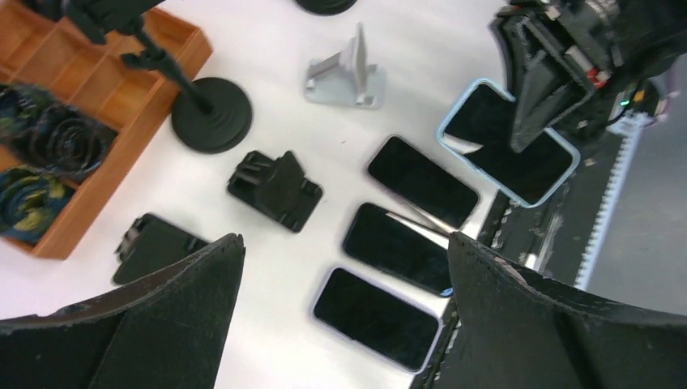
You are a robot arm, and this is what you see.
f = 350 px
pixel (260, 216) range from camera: 45.6 cm.
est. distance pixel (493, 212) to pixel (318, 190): 23.4 cm.
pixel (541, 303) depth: 7.7 cm.
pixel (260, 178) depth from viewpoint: 38.6 cm.
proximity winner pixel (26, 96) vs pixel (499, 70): Pixel (26, 96).
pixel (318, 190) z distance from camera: 45.8 cm.
